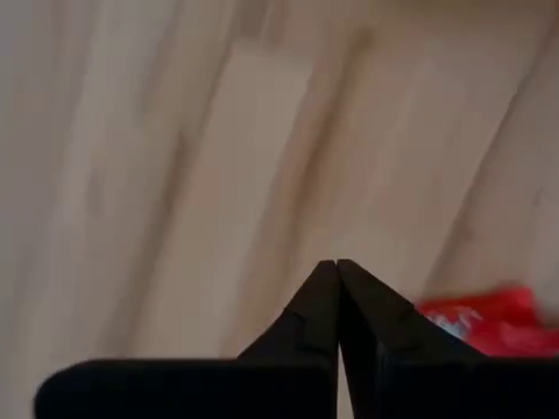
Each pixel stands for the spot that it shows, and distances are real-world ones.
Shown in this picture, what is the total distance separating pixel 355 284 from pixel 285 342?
0.100ft

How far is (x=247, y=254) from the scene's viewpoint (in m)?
0.201

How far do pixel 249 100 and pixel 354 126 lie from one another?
0.175 feet

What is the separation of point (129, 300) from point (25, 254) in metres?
0.067

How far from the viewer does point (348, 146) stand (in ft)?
0.605

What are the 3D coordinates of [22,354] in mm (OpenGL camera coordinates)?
(-155, -88, -232)

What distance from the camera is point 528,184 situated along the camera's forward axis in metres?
0.175

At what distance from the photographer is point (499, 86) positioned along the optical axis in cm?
17.0

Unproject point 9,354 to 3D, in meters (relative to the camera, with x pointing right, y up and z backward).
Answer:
(-0.164, -0.088, -0.234)

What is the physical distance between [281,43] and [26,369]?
0.242m

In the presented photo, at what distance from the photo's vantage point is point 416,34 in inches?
6.77

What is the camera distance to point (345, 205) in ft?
0.621

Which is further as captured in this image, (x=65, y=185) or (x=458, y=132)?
(x=65, y=185)

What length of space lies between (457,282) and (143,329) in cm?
17.3

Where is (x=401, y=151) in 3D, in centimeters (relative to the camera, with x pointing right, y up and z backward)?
(5.9, 2.8, -18.1)

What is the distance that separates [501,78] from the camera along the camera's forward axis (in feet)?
0.556

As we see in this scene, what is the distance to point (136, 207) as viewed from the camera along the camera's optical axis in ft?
0.677

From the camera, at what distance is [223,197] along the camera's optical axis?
0.650 ft

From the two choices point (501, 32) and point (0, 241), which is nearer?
point (501, 32)

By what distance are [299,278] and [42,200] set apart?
14.9 cm
